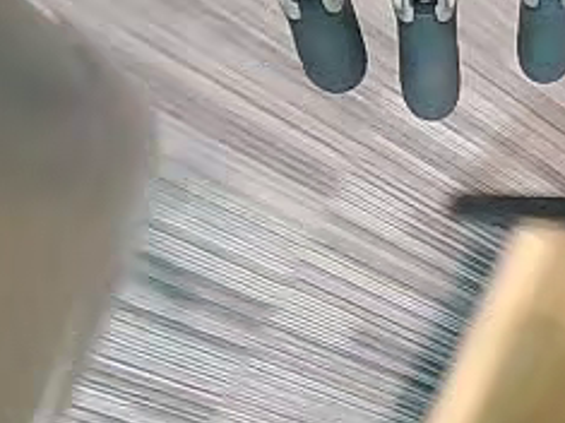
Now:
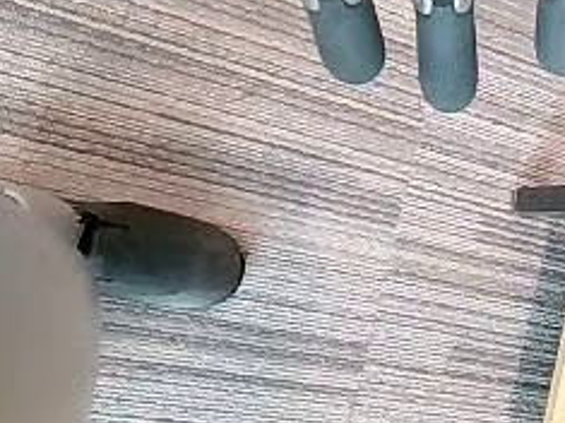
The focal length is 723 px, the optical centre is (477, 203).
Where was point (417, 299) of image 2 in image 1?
[331, 273]
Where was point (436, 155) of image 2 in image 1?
[386, 141]
